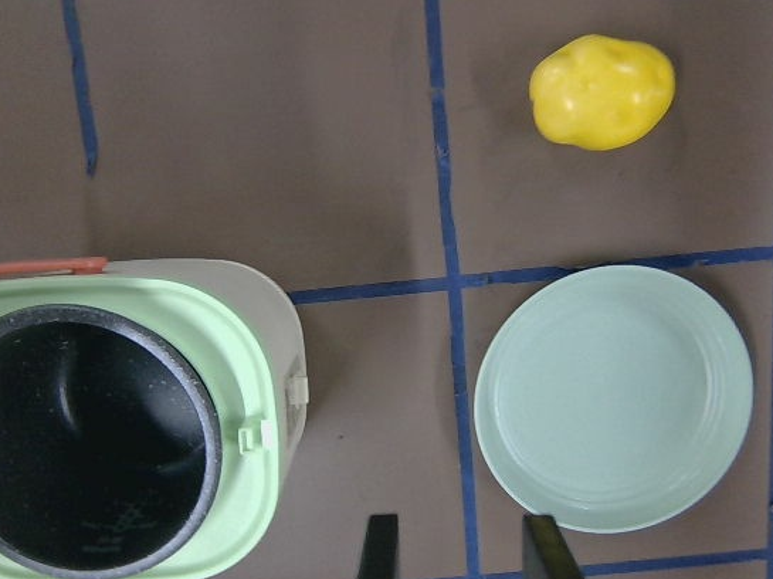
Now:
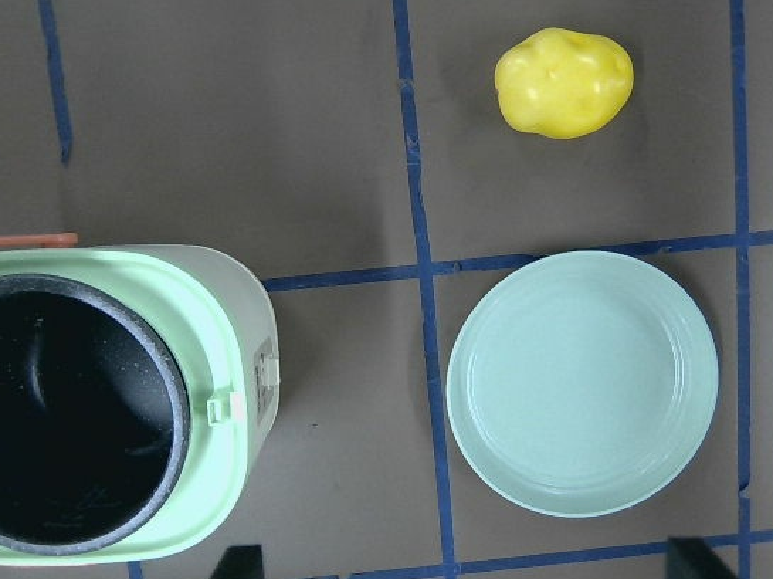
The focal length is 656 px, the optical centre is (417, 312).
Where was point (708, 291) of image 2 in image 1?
[744, 305]
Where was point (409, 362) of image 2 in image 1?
[436, 375]
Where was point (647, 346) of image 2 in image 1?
[680, 362]
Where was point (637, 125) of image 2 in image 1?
[675, 135]
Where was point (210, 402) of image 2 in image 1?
[241, 430]
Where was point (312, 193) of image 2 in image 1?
[340, 204]
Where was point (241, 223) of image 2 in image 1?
[268, 234]
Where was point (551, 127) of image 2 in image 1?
[586, 138]
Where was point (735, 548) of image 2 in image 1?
[764, 562]
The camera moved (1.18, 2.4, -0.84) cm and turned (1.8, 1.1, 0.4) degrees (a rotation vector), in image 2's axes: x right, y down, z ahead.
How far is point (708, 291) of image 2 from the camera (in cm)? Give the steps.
In image 1: (744, 305)
Lens distortion: small
With the camera's turn undone = (744, 305) rotated by (-1.8, -1.1, -0.4) degrees = (728, 323)
Disparity in y = 323 - 291 = 32 px
Pixels from centre = 323 - 312 = 11 px
Depth = (focal length * move down - pixels from centre * move ahead) / disparity = (656 * 2.4 - 11 * (-0.84)) / 32 = (1574.4 - (-9.24)) / 32 = 1583.64 / 32 = 49.5 cm
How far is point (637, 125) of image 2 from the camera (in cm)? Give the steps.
In image 1: (675, 135)
Lens distortion: small
With the camera's turn undone = (675, 135) rotated by (-1.8, -1.1, -0.4) degrees = (657, 156)
Disparity in y = 156 - 125 = 31 px
Pixels from centre = 156 - 312 = -156 px
Depth = (focal length * move down - pixels from centre * move ahead) / disparity = (656 * 2.4 - (-156) * (-0.84)) / 31 = (1574.4 - 131.04) / 31 = 1443.36 / 31 = 46.6 cm
